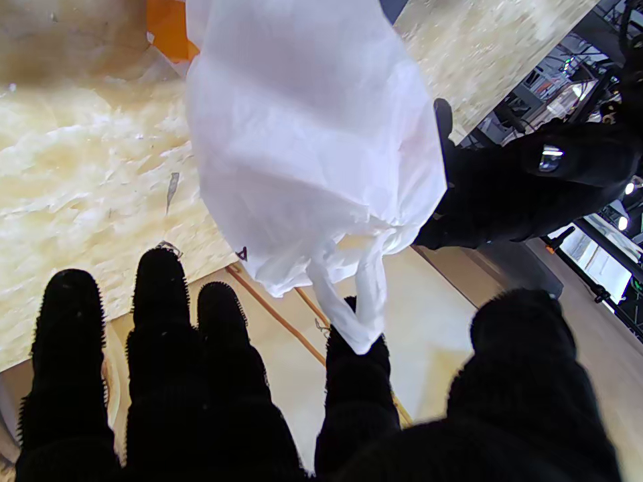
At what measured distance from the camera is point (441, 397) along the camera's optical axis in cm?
62.7

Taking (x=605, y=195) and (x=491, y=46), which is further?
(x=491, y=46)

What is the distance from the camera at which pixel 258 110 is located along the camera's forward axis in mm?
108

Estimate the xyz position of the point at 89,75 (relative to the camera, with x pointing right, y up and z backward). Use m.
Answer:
(-0.129, 0.092, -0.188)

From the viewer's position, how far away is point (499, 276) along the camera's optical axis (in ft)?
2.860

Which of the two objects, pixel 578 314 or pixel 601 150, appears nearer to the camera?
pixel 601 150

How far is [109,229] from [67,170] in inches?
3.68

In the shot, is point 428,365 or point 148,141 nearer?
point 148,141

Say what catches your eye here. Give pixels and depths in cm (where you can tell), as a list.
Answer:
- strip [371,308]
- bag [306,134]: 10.9 cm

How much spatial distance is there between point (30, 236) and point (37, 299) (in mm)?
105

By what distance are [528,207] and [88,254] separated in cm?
35.9

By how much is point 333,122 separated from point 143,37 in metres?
0.153

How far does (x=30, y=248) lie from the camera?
0.852 ft

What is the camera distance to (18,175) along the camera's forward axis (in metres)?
0.205

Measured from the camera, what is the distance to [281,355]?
58.5cm

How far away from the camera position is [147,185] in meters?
0.295

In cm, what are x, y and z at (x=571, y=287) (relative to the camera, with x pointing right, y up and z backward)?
(63.3, -11.9, -101.5)

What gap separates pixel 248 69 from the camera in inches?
4.26
